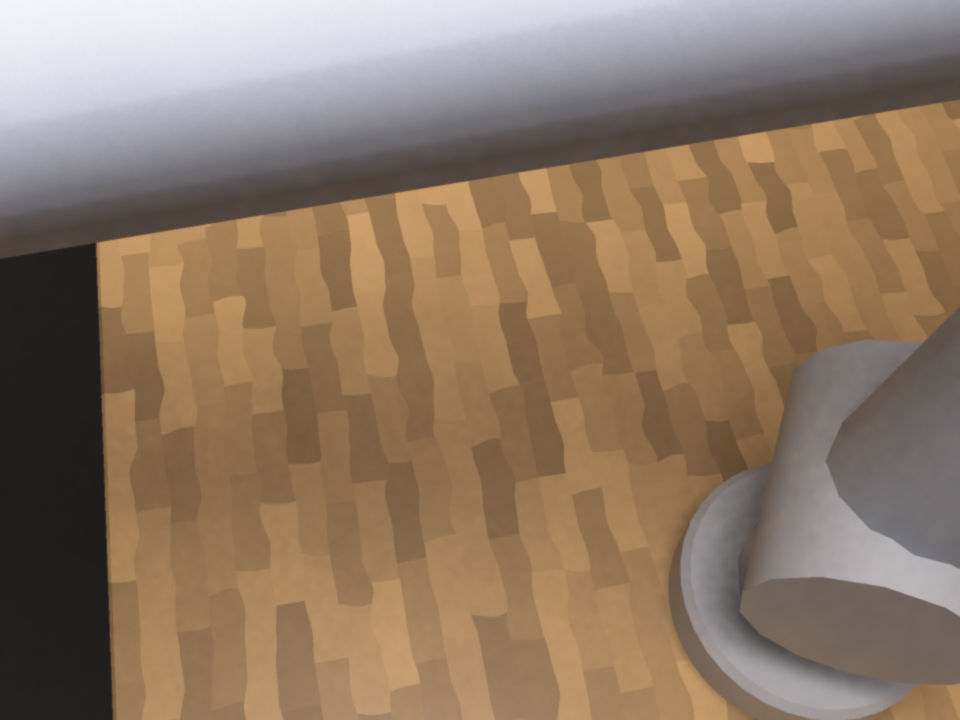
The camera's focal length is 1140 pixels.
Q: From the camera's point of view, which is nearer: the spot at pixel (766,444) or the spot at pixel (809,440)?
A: the spot at pixel (809,440)
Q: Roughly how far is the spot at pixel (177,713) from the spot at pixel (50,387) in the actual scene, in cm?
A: 105.0cm
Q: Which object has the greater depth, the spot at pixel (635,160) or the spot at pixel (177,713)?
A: the spot at pixel (635,160)
